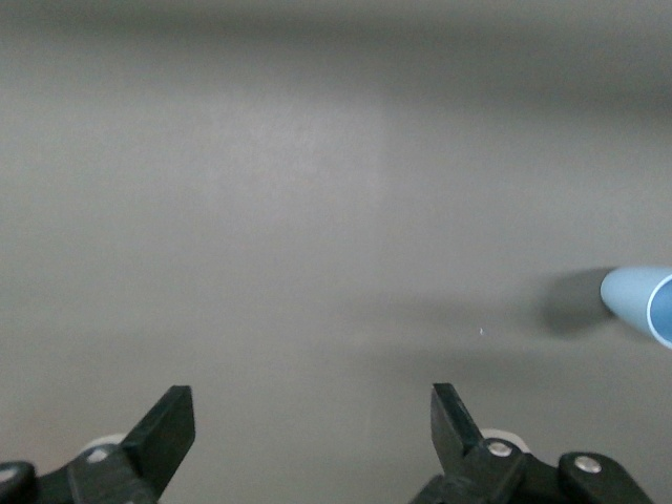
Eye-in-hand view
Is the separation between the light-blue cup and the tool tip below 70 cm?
Yes

